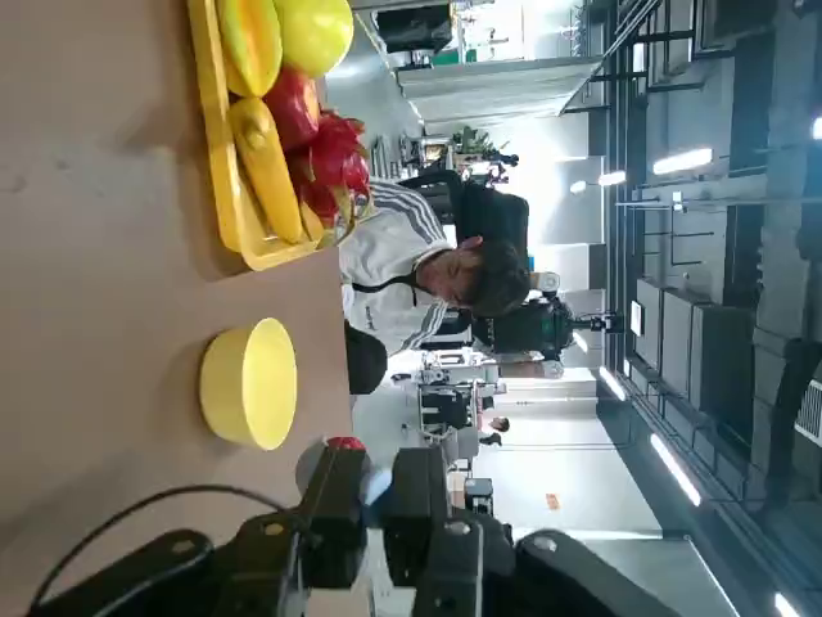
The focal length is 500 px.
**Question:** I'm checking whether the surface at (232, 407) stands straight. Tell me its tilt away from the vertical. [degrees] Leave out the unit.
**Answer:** 15

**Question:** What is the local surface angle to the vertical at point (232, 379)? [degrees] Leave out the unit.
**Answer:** 15

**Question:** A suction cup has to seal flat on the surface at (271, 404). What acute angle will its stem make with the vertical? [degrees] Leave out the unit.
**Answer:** 66

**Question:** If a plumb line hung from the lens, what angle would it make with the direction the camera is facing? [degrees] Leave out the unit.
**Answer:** 82

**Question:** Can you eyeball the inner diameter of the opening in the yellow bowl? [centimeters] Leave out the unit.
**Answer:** 11

